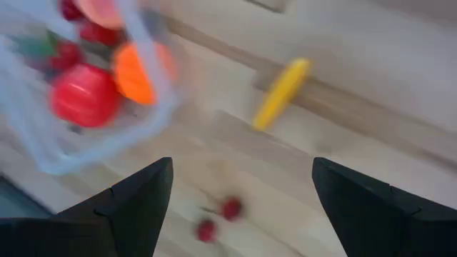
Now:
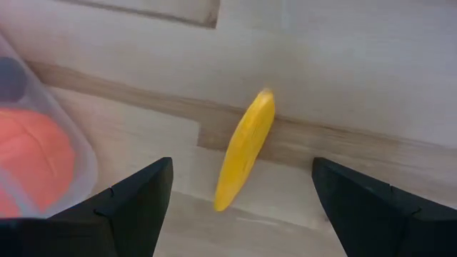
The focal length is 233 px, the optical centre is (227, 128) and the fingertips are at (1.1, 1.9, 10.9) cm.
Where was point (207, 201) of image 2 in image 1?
[248, 124]
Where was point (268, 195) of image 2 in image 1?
[290, 128]
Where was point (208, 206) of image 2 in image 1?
[248, 128]
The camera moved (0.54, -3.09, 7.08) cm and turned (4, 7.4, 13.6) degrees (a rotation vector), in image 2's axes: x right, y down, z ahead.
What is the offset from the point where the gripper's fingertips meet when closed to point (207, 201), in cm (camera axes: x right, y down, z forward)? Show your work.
Same point in image 1: (248, 124)
Lens distortion: small
Corrected for the turn = (248, 124) rotated by (-4, -7.4, -13.6) degrees = (219, 139)
Parallax in y = 139 - 201 = -62 px
Pixels from centre = 139 - 128 = 11 px
Depth = (focal length * move down - pixels from centre * move ahead) / parallax = (233 * (-3.09) - 11 * 7.08) / (-62) = (-719.97 - 77.88) / (-62) = -797.85 / (-62) = 12.9 cm
Right of the camera = (x - centre x) * depth / focal length = (207 - 227) * 12.9 / 233 = -1.1 cm
Down from the camera = (y - centre y) * depth / focal length = (201 - 128) * 12.9 / 233 = 4.0 cm
From the fingertips = (right, down, depth) - fingertips = (-1.1, 4.0, 12.9) - (1.1, 1.9, 10.9) = (-2.2, 2.1, 2.0) cm
Would closing now pinch that exact spot? no
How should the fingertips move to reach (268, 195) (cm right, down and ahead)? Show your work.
Same point in image 1: (290, 128)
Lens distortion: small
Corrected for the turn = (290, 128) rotated by (-4, -7.4, -13.6) degrees = (259, 133)
Parallax in y = 133 - 195 = -62 px
Pixels from centre = 133 - 128 = 5 px
Depth = (focal length * move down - pixels from centre * move ahead) / parallax = (233 * (-3.09) - 5 * 7.08) / (-62) = (-719.97 - 35.4) / (-62) = -755.37 / (-62) = 12.2 cm
Right of the camera = (x - centre x) * depth / focal length = (268 - 227) * 12.2 / 233 = 2.1 cm
Down from the camera = (y - centre y) * depth / focal length = (195 - 128) * 12.2 / 233 = 3.5 cm
From the fingertips = (right, down, depth) - fingertips = (2.1, 3.5, 12.2) - (1.1, 1.9, 10.9) = (1.0, 1.6, 1.3) cm
Would closing now pinch that exact spot? no
